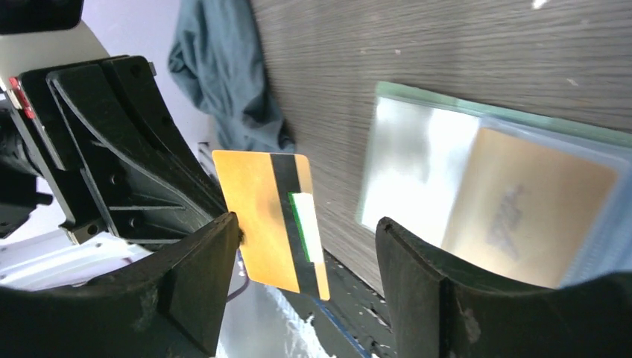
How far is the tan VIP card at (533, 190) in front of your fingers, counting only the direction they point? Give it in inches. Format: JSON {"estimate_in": 0.3}
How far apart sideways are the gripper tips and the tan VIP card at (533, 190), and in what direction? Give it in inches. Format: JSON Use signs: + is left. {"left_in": -4.0}
